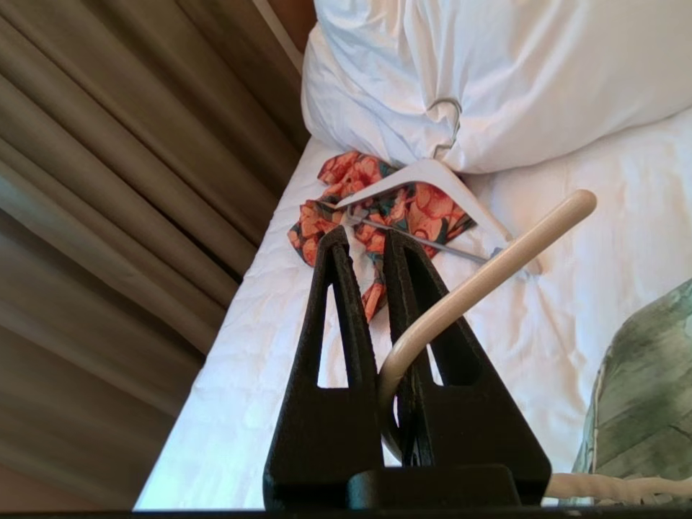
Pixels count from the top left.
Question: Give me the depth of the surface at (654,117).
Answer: 0.65 m.

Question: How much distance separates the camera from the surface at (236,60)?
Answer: 1.86 m.

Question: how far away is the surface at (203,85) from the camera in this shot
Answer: 1.70 m.

